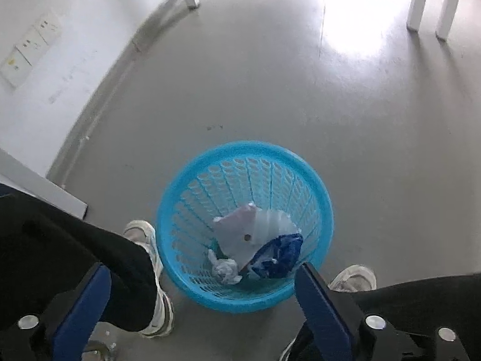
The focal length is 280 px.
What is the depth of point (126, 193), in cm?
76.7
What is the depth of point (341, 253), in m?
0.558
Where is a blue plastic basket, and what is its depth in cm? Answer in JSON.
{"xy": [232, 175], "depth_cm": 50.9}
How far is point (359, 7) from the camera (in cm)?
87.8
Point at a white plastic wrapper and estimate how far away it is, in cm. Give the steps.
Location: (248, 228)
Edges: (220, 248), (280, 210)
Span in pixels = √((280 - 220)² + (248 - 210)²) = 71 px
Actual span ≈ 14.3 cm
Depth = focal length × actual span / span in pixels = 280 × 14.3 / 71 = 56.4 cm
